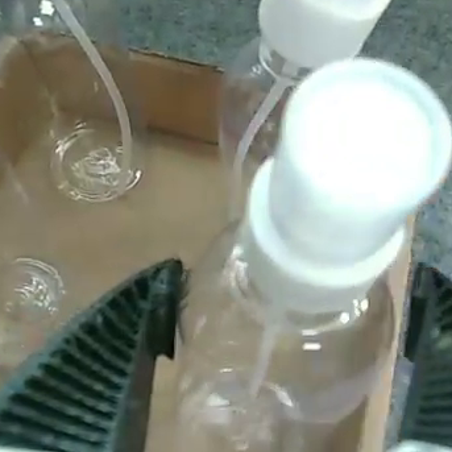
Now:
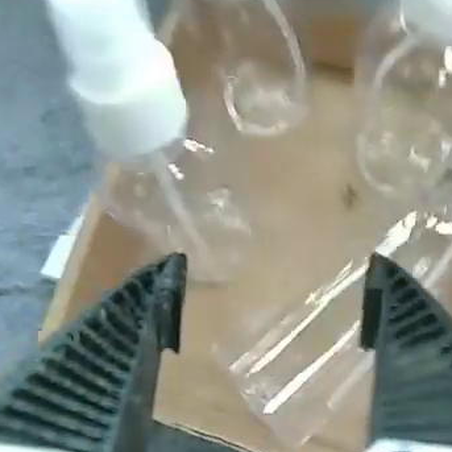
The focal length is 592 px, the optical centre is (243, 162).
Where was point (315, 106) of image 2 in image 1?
[152, 169]
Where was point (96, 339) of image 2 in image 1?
on the gripper
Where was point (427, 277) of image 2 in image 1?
[257, 358]
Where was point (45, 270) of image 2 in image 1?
out of view
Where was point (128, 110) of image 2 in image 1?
out of view
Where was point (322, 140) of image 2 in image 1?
[156, 205]
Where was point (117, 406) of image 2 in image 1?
on the gripper
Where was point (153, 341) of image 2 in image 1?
on the gripper
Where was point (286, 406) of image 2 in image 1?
out of view
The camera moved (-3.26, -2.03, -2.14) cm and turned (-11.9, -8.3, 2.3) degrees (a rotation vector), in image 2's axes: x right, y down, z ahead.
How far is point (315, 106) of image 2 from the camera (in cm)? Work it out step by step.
Match in image 1: (152, 169)
Lens distortion: small
Without the rotation = (152, 169) rotated by (11.9, 8.3, -2.3) degrees = (236, 47)
Parallax in x = 236 - 315 = -79 px
Pixels from centre = 236 - 243 = -7 px
Depth = (focal length * move right - pixels from centre * move ahead) / parallax = (592 * (-3.26) - (-7) * (-2.14)) / (-79) = (-1929.92 - 14.98) / (-79) = -1944.9 / (-79) = 24.6 cm
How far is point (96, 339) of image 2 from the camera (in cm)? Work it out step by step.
Match in image 1: it moves with the camera, so can't triangulate
Depth by eye: about 9.4 cm
